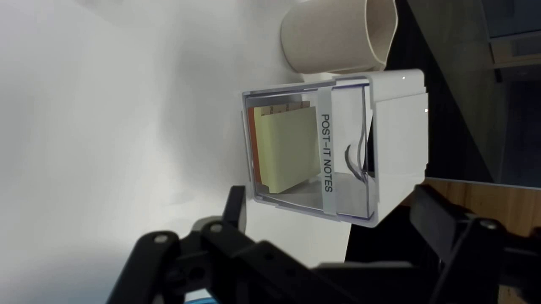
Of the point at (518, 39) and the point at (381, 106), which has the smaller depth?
the point at (381, 106)
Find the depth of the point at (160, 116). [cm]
24.5 cm
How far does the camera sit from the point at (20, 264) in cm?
18.5 cm
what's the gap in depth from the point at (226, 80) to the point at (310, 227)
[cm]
12.4 cm
